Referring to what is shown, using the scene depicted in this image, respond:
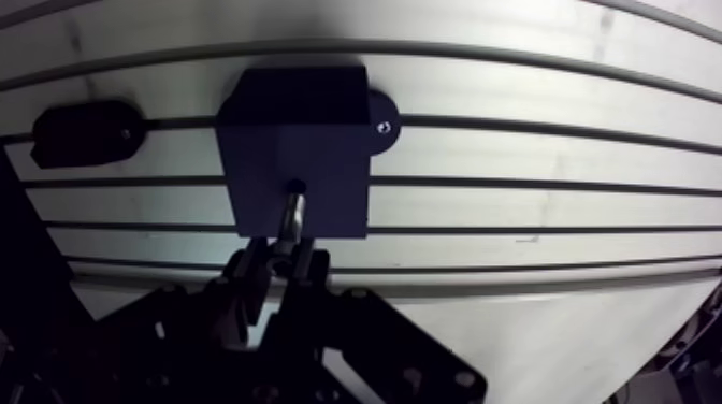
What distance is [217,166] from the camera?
0.284 meters

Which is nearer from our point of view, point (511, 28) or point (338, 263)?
point (511, 28)

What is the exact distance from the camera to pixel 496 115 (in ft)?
0.843

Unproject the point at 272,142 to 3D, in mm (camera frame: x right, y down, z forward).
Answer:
(-40, -34, 190)

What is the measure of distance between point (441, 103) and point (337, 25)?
0.082 m

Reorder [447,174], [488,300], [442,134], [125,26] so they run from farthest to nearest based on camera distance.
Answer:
[488,300]
[447,174]
[442,134]
[125,26]

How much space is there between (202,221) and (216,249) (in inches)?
1.31

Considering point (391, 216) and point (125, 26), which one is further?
point (391, 216)

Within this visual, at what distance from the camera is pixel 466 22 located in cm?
21.5

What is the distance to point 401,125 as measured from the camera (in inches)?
9.97

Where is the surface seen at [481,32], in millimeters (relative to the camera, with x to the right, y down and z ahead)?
(74, -107, 219)

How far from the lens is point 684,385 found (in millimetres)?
2677

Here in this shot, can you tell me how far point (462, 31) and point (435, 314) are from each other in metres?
0.269

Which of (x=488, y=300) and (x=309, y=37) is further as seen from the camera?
(x=488, y=300)

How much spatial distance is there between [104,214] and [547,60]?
36.9cm

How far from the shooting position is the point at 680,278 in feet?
1.250

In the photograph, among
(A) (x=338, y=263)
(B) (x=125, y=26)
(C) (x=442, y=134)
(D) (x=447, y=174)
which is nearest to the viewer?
(B) (x=125, y=26)

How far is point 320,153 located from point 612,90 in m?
0.210

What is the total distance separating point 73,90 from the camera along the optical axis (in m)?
0.234

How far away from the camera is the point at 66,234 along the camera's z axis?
0.333m

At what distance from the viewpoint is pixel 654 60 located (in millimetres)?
219

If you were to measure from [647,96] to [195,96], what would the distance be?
320mm

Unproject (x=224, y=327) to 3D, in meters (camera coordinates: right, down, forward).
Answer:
(-0.040, 0.034, 0.116)
